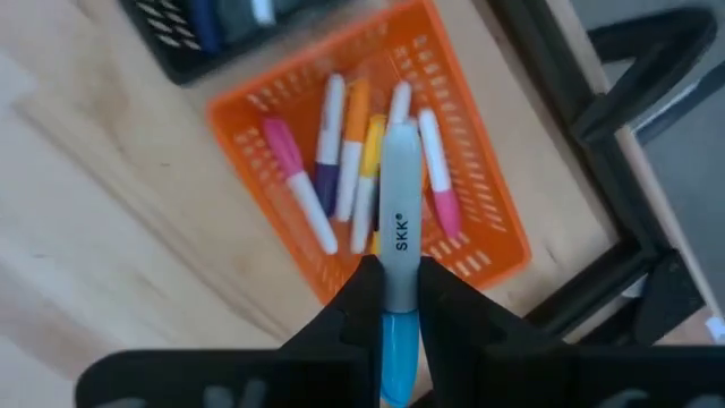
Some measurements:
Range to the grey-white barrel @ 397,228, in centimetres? ~10.0 cm.
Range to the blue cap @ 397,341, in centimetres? ~10.2 cm.
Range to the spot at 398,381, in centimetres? ~10.5 cm.
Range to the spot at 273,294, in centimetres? ~24.1 cm.
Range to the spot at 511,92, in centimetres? ~23.5 cm.
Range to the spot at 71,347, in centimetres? ~22.8 cm.
